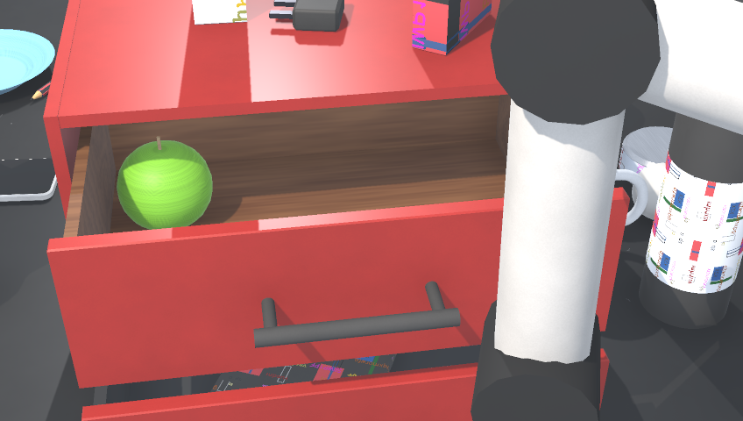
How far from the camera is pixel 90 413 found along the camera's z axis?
2.000 ft

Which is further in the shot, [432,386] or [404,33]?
[404,33]

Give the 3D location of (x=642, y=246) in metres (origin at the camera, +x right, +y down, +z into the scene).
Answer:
(0.258, 0.034, 0.942)

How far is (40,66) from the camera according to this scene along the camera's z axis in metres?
1.206

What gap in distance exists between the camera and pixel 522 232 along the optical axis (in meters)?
0.452

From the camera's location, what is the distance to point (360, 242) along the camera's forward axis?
1.895ft

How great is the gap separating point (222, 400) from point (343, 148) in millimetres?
279

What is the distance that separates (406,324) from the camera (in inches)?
22.58

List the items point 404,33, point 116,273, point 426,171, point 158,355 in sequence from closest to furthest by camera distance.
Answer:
point 116,273, point 158,355, point 404,33, point 426,171

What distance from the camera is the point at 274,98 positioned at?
664mm

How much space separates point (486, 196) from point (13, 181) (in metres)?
0.516

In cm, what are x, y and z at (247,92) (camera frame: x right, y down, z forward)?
(-8.4, -8.0, 67.1)

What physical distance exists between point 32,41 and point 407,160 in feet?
2.151

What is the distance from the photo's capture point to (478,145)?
839 millimetres

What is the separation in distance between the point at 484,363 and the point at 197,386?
333 mm

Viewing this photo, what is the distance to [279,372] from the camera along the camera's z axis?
774mm

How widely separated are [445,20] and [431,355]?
0.894 feet

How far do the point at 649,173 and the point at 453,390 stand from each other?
0.406 metres

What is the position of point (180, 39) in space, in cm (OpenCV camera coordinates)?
(-14.2, -12.7, 73.6)

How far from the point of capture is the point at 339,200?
772 mm

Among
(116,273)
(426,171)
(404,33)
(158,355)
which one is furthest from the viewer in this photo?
(426,171)

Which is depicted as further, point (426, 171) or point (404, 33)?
point (426, 171)
